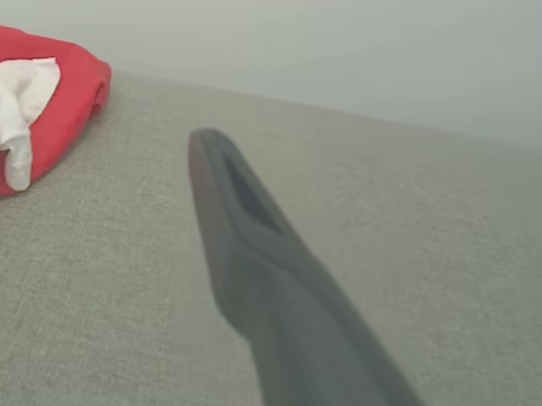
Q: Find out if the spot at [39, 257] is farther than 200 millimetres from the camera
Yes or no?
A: Yes
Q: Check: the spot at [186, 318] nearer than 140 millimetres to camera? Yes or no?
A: No
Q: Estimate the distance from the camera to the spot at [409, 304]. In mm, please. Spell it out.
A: Three hundred thirty millimetres
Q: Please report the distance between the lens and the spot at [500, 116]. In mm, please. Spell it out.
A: Seven hundred thirty-six millimetres
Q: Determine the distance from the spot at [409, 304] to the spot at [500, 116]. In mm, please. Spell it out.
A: Four hundred sixty-five millimetres
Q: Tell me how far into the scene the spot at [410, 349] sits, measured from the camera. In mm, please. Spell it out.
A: Three hundred eight millimetres
